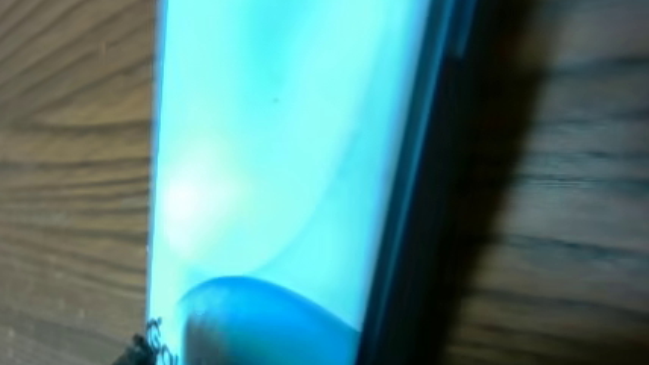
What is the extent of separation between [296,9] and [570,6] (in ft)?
0.13

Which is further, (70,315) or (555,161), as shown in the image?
(70,315)

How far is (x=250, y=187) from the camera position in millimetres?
87

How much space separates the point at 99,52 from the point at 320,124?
0.269 ft

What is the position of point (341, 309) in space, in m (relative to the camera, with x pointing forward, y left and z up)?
(0.080, -0.003, -0.021)

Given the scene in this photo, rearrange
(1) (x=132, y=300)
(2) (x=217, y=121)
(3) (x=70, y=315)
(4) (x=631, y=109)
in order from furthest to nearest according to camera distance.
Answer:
1. (3) (x=70, y=315)
2. (1) (x=132, y=300)
3. (2) (x=217, y=121)
4. (4) (x=631, y=109)

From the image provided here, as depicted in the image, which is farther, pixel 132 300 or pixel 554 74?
pixel 132 300

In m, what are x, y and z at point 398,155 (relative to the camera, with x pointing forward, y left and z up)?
(0.075, -0.011, 0.004)

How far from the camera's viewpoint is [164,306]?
101 mm

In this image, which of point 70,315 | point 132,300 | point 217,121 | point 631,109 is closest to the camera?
point 631,109

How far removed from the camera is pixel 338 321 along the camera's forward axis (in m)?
0.08

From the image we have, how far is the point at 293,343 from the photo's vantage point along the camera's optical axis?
0.08 metres

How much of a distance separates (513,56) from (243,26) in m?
0.04

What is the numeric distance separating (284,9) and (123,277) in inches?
3.75

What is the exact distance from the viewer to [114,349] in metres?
0.15

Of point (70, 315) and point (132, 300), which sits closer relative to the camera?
point (132, 300)

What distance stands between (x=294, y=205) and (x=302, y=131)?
12mm

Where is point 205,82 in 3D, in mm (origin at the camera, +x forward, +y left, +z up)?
(92, 23, 19)

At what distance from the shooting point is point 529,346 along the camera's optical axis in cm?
8.1

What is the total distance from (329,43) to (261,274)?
4.1 cm

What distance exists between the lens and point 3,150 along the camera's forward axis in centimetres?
16.6

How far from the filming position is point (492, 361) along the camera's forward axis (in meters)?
0.08

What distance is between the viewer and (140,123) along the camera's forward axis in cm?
12.3
